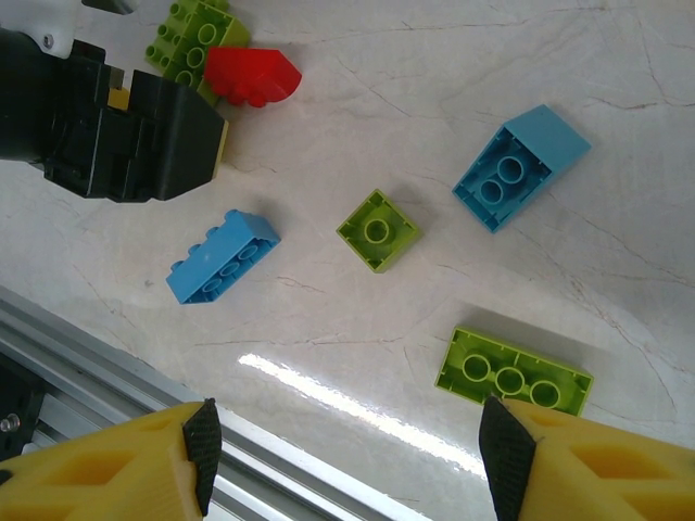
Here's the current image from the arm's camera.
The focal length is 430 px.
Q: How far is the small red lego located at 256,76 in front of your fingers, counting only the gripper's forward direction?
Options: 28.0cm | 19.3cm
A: 19.3cm
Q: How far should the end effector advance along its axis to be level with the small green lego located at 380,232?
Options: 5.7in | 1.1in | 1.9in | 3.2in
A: 5.7in
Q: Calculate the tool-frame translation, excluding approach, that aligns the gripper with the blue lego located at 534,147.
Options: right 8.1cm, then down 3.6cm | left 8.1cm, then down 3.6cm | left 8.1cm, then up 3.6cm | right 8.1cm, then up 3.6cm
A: right 8.1cm, then up 3.6cm
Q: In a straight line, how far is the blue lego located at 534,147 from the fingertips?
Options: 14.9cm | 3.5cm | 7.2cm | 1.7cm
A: 14.9cm
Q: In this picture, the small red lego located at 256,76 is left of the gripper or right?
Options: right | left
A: left
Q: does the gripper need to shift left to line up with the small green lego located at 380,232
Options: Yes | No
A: No
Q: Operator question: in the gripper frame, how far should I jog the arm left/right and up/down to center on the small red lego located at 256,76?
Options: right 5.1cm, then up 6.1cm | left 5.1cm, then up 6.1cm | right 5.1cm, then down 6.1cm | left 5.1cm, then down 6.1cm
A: left 5.1cm, then up 6.1cm
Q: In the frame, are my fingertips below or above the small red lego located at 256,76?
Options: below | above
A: below
